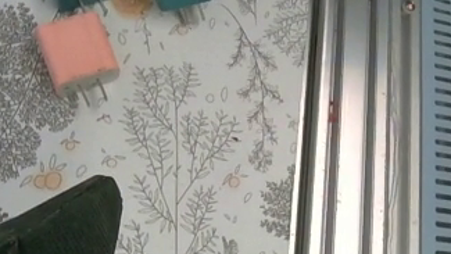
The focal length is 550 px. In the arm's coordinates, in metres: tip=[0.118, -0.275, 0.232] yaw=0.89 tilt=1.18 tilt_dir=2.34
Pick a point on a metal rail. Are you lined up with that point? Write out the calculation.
Metal rail: pixel (376, 203)
Spot straight below the gripper: (190, 245)
Error right in the picture ≈ 0.139 m
Error up in the picture ≈ 0.035 m
Picture right, in the arm's axes = (cos(yaw), sin(yaw)) = (cos(0.89), sin(0.89)) = (0.629, 0.777)
Picture up, in the arm's axes = (-sin(yaw), cos(yaw)) = (-0.777, 0.629)
Move = error right × picture right + error up × picture up = 0.139 × (0.629, 0.777) + 0.035 × (-0.777, 0.629) = (0.060, 0.130) m
New position = tip + move = (0.118, -0.275) + (0.060, 0.130) = (0.178, -0.145) m
Length of the move = √(0.060² + 0.130²) = 0.143 m
Lined up (within 0.02 m)? 0.143 ≥ 0.02, so no
